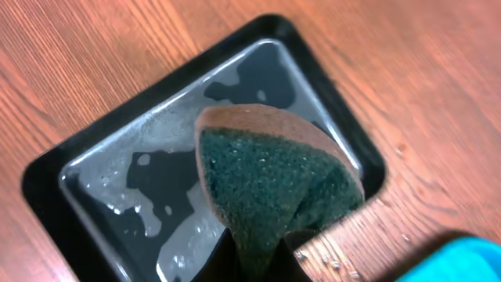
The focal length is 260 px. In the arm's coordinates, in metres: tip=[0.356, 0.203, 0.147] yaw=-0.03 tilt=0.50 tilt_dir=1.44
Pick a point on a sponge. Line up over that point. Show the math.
Sponge: at (269, 176)
Where the gripper would land: (241, 181)
Error right in the picture ~ 0.004 m
Error up in the picture ~ 0.022 m
Picture right, in the arm's axes = (cos(yaw), sin(yaw)) = (cos(-0.03), sin(-0.03)) = (1.000, -0.030)
Picture up, in the arm's axes = (-sin(yaw), cos(yaw)) = (0.030, 1.000)
Move = error right * picture right + error up * picture up = 0.004 * (1.000, -0.030) + 0.022 * (0.030, 1.000) = (0.005, 0.022) m
Goal = tip + move = (0.356, 0.203) + (0.005, 0.022) = (0.361, 0.225) m
Distance to move = sqrt(0.005**2 + 0.022**2) = 0.023 m
Lined up before the move (within 0.02 m)? 0.023 >= 0.02, so no
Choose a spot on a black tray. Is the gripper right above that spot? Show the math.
Black tray: at (70, 169)
Where the gripper would land: (241, 181)
Error right in the picture ~ -0.166 m
Error up in the picture ~ 0.011 m
Picture right, in the arm's axes = (cos(yaw), sin(yaw)) = (cos(-0.03), sin(-0.03)) = (1.000, -0.030)
Picture up, in the arm's axes = (-sin(yaw), cos(yaw)) = (0.030, 1.000)
Move = error right * picture right + error up * picture up = -0.166 * (1.000, -0.030) + 0.011 * (0.030, 1.000) = (-0.166, 0.016) m
Goal = tip + move = (0.356, 0.203) + (-0.166, 0.016) = (0.190, 0.219) m
Distance to move = sqrt((-0.166)**2 + 0.016**2) = 0.167 m
Lined up (within 0.02 m)? 0.167 >= 0.02, so no
